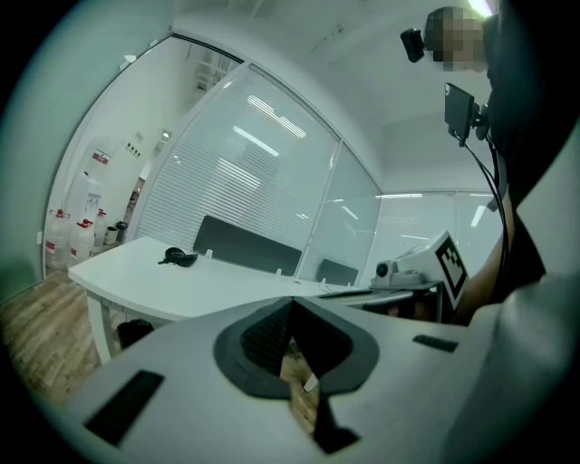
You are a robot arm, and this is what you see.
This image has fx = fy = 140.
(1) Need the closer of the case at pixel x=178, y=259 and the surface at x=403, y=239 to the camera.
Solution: case at pixel x=178, y=259
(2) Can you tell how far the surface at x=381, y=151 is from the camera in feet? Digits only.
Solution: 6.5
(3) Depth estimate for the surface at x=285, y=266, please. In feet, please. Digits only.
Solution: 3.4
